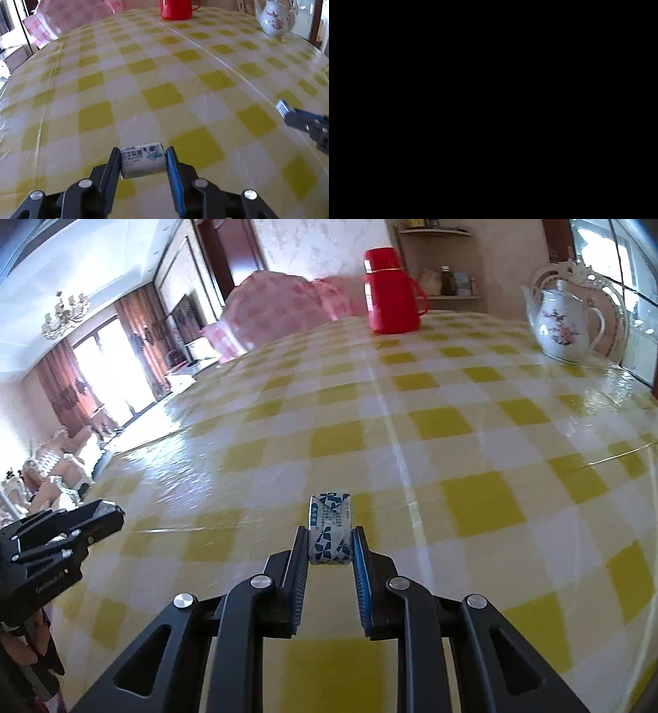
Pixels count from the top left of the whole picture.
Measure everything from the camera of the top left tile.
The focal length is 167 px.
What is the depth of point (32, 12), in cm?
167.4
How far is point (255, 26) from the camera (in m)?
0.537
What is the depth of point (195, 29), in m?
0.511
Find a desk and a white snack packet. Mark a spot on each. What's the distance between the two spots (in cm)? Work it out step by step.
Desk: pixel (160, 95), depth ≈ 27.7 cm
White snack packet: pixel (142, 160), depth ≈ 11.8 cm
Offset in the image plane ≈ 6.9 cm
Depth offset = 27.7 - 11.8 = 15.9 cm
Distance = sqrt(offset in the image plane^2 + depth offset^2) = sqrt(6.9^2 + 15.9^2) = 17.3 cm
